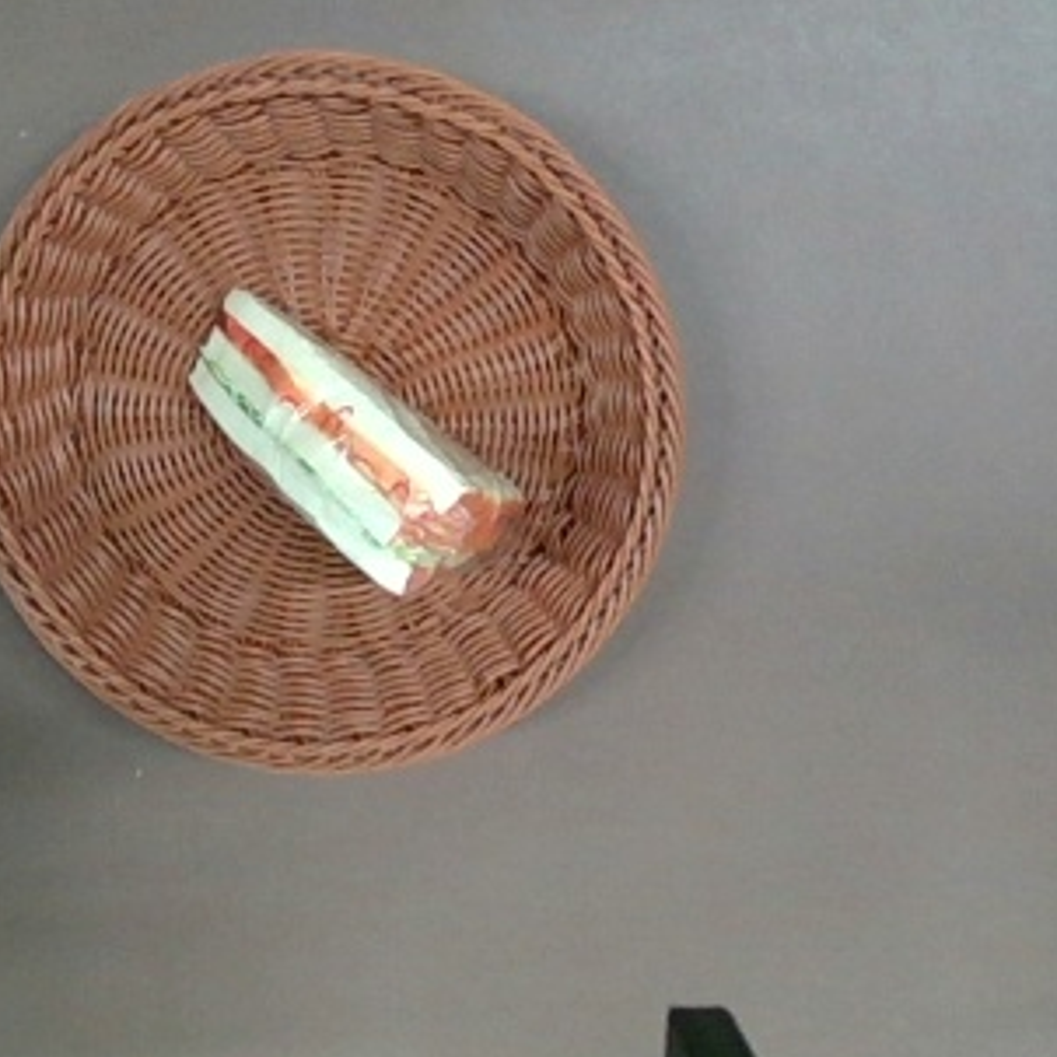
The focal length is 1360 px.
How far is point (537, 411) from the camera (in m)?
0.594
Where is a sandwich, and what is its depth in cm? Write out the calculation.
Pixel: (351, 439)
Edges: (292, 507), (381, 390)
Apparent size = sqrt((381 - 292)**2 + (507 - 390)**2) = 147 px
Physical size ~ 5.8 cm
Distance = focal length * physical size / apparent size = 1360 * 5.8 / 147 = 53.7 cm
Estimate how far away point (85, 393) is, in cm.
58.1
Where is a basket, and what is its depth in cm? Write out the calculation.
Pixel: (96, 544)
Edges: (239, 762), (400, 63)
Apparent size = sqrt((400 - 239)**2 + (762 - 63)**2) = 717 px
Physical size ~ 29.1 cm
Distance = focal length * physical size / apparent size = 1360 * 29.1 / 717 = 55.2 cm
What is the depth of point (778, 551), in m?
0.624
